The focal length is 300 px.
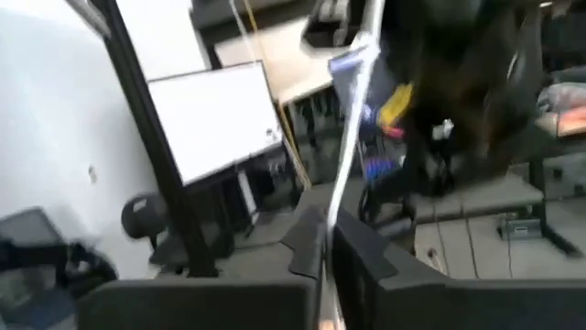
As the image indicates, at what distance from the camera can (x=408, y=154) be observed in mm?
276

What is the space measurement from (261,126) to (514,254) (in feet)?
7.947

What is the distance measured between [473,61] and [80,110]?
309.3 centimetres

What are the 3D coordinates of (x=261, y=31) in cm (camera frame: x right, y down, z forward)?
(-41.4, -148.8, 326.3)

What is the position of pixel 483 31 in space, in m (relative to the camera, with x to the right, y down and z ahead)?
(0.091, -0.066, 0.143)

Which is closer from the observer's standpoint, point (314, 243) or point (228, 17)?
point (314, 243)

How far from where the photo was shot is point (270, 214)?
3708 millimetres

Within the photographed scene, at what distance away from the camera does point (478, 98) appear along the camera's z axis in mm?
180

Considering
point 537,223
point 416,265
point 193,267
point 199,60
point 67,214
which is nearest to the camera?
point 416,265

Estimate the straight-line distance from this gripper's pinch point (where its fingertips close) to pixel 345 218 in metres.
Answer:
0.018

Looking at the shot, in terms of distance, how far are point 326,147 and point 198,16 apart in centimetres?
211.9

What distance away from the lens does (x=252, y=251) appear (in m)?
2.980

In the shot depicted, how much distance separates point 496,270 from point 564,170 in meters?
1.730

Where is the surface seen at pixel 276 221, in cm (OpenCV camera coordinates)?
(-27.1, 66.6, 354.3)

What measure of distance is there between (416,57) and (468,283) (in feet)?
0.494

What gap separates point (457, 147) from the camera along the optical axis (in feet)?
0.804

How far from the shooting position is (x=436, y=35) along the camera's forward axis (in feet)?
0.474

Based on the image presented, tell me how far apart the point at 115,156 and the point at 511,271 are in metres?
3.231

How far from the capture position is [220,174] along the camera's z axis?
2869 millimetres

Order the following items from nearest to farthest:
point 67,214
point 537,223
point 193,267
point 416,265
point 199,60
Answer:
point 416,265 → point 193,267 → point 537,223 → point 67,214 → point 199,60

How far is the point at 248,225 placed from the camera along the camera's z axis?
348.3 centimetres

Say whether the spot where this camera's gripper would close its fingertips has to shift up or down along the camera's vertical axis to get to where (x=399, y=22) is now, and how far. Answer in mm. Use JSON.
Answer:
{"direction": "up", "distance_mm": 94}

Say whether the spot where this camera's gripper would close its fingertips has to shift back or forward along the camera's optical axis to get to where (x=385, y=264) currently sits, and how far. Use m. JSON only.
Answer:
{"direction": "back", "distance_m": 0.046}

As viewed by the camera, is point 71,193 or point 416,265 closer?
point 416,265

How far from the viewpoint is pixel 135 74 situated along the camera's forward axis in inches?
20.45

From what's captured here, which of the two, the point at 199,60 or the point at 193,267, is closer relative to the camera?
the point at 193,267

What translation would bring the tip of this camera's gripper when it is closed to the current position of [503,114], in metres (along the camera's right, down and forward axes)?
(0.126, -0.053, 0.086)
